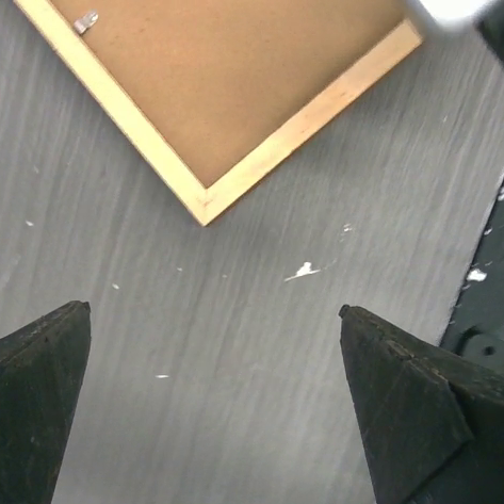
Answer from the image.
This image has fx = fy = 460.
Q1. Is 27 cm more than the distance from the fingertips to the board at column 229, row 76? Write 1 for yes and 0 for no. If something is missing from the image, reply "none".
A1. 1

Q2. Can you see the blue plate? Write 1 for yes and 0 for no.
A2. 0

